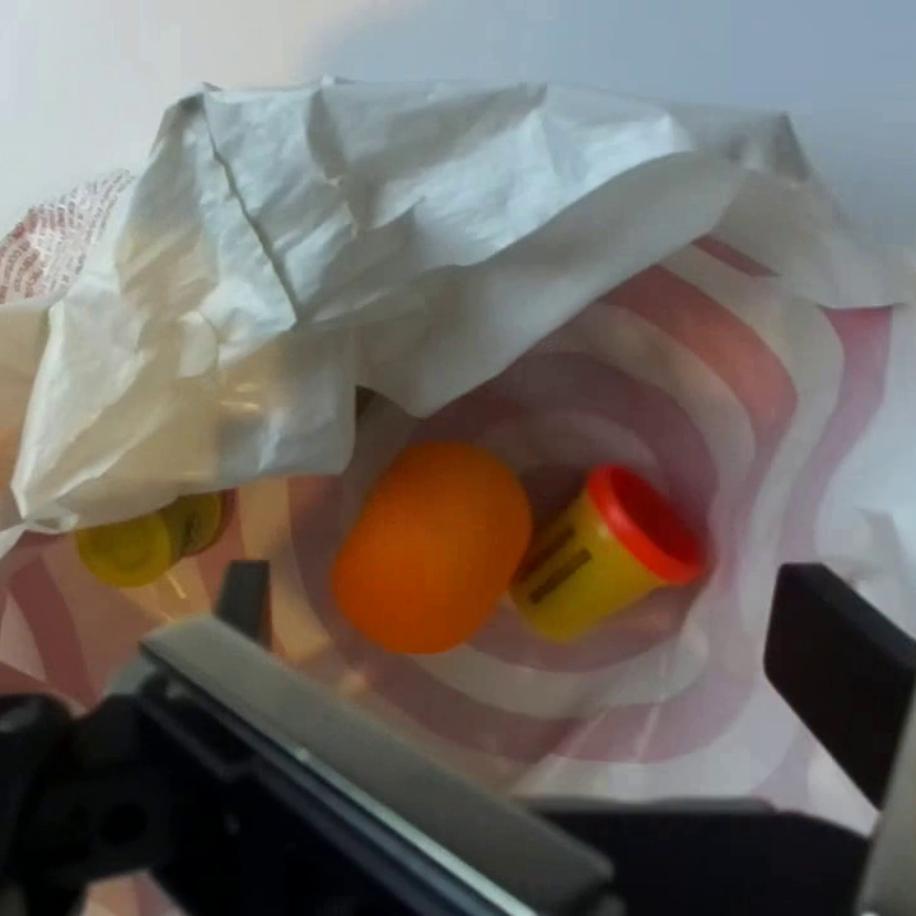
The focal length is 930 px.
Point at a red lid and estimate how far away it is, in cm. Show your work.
Pixel: (649, 527)
Edges: (595, 468), (694, 576)
Size in the image = sqrt((694 - 595)^2 + (576 - 468)^2) = 147 px
Real size ≈ 4.6 cm
Distance = focal length * real size / size in the image = 930 * 4.6 / 147 = 29.1 cm
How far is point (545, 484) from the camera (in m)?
0.35
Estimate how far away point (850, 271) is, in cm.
22.8
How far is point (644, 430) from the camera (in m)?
0.33
